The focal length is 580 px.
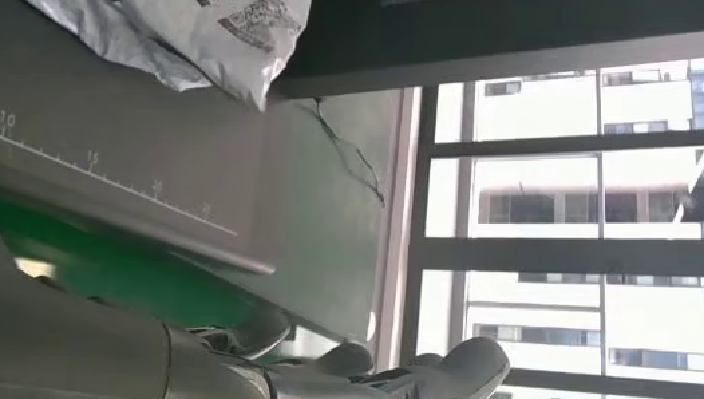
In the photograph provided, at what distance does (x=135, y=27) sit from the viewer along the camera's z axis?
0.854 feet

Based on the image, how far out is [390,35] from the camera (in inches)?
13.68

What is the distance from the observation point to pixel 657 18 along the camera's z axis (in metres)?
0.289

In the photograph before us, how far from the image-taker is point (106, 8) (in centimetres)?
24.6

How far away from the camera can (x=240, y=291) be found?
381 mm

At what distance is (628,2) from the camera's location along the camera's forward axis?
0.296 m

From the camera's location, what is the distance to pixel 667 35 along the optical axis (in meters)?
0.286
